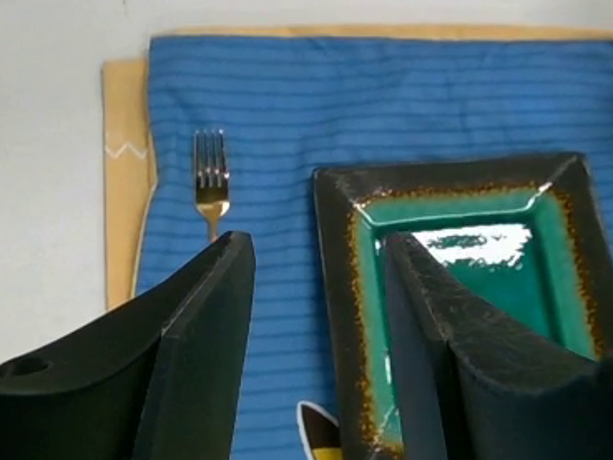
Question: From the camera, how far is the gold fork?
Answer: I'd say 17.8 in.

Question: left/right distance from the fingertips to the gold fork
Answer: I'd say 3.3 in to the left.

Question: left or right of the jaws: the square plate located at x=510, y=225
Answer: Right, I think.

